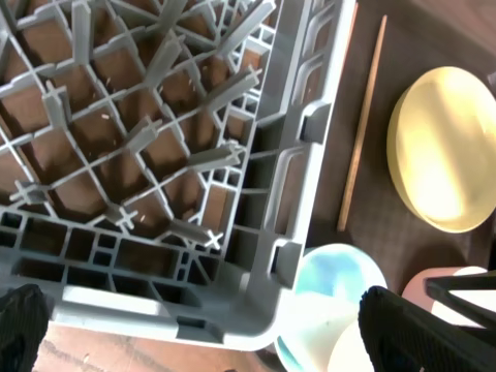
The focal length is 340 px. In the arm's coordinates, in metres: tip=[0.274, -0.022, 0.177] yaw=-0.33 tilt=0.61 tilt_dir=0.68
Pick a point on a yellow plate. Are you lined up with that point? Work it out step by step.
Yellow plate: pixel (447, 144)
Spot straight below the gripper: (117, 241)
Offset right in the image ≈ 0.381 m
Offset up in the image ≈ 0.103 m
Image right, in the arm's axes = (cos(yaw), sin(yaw)) = (cos(-0.33), sin(-0.33)) = (0.946, -0.324)
Image up, in the arm's axes = (-sin(yaw), cos(yaw)) = (0.324, 0.946)
Move = offset right × image right + offset up × image up = 0.381 × (0.946, -0.324) + 0.103 × (0.324, 0.946) = (0.394, -0.026) m
Goal = tip + move = (0.274, -0.022) + (0.394, -0.026) = (0.668, -0.048) m
Length of the move = √(0.394² + (-0.026)²) = 0.395 m
Lined up (within 0.02 m)? 0.395 ≥ 0.02, so no
